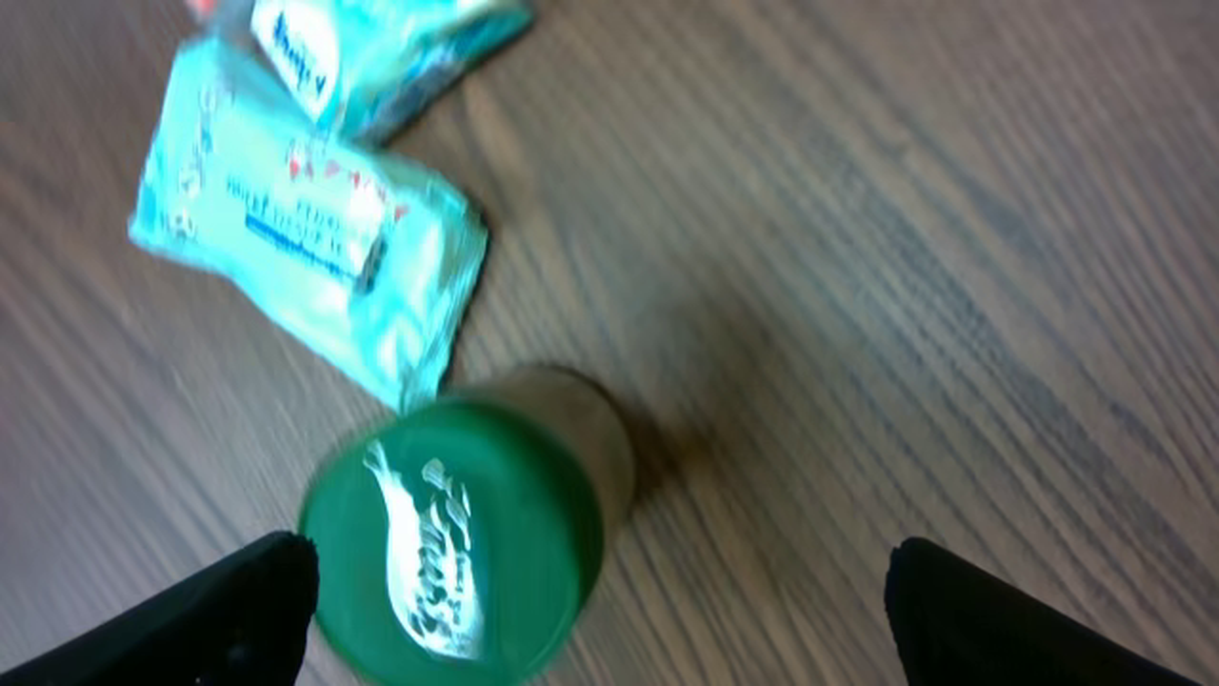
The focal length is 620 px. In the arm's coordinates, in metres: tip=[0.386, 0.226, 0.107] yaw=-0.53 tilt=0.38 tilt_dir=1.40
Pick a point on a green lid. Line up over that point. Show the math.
Green lid: at (484, 484)
Where the gripper would land: (653, 421)
Error right in the picture ≈ -0.028 m
Error up in the picture ≈ 0.004 m
Picture right, in the arm's axes = (cos(yaw), sin(yaw)) = (cos(-0.53), sin(-0.53)) = (0.863, -0.506)
Picture up, in the arm's axes = (-sin(yaw), cos(yaw)) = (0.506, 0.863)
Move = error right × picture right + error up × picture up = -0.028 × (0.863, -0.506) + 0.004 × (0.506, 0.863) = (-0.022, 0.018) m
Goal = tip + move = (0.386, 0.226) + (-0.022, 0.018) = (0.364, 0.244) m
Length of the move = √((-0.022)² + 0.018²) = 0.028 m
Lined up before the move (within 0.02 m)? 0.028 ≥ 0.02, so no
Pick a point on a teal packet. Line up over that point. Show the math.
Teal packet: at (336, 227)
Where the gripper would land: (653, 421)
Error right in the picture ≈ -0.097 m
Error up in the picture ≈ 0.063 m
Picture right, in the arm's axes = (cos(yaw), sin(yaw)) = (cos(-0.53), sin(-0.53)) = (0.863, -0.506)
Picture up, in the arm's axes = (-sin(yaw), cos(yaw)) = (0.506, 0.863)
Move = error right × picture right + error up × picture up = -0.097 × (0.863, -0.506) + 0.063 × (0.506, 0.863) = (-0.052, 0.103) m
Goal = tip + move = (0.386, 0.226) + (-0.052, 0.103) = (0.334, 0.329) m
Length of the move = √((-0.052)² + 0.103²) = 0.115 m
Lined up before the move (within 0.02 m)? 0.115 ≥ 0.02, so no
